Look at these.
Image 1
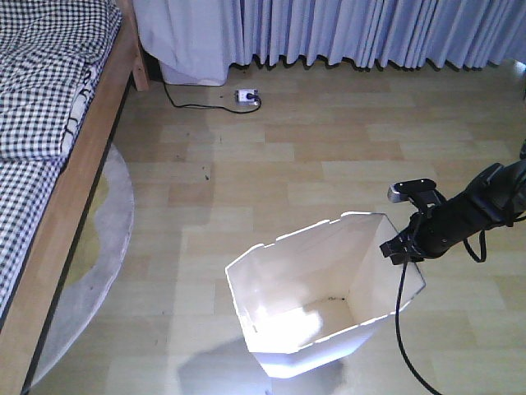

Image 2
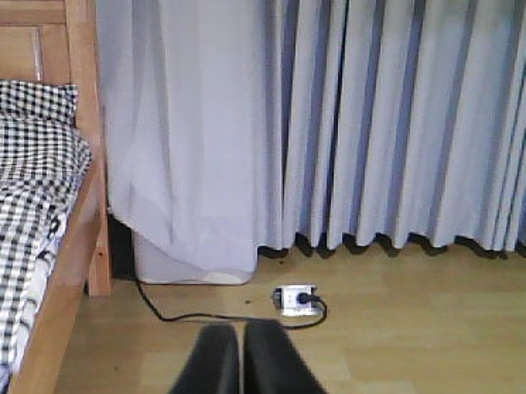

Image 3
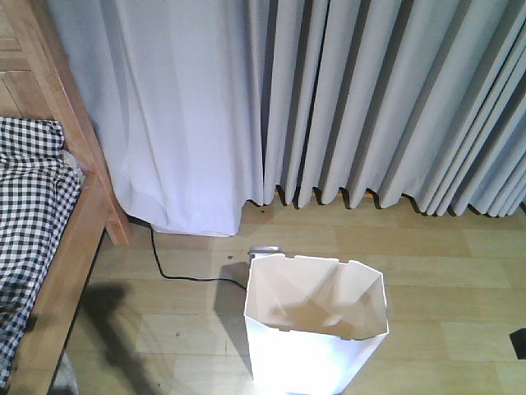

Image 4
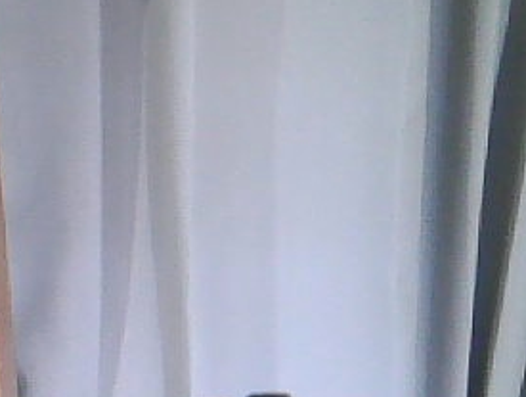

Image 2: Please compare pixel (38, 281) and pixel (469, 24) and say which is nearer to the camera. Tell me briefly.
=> That would be pixel (38, 281).
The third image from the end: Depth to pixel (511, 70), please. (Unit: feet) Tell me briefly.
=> Estimated at 6.5 ft.
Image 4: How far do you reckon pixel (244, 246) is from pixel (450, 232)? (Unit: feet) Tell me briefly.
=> Best guess: 0.8 ft.
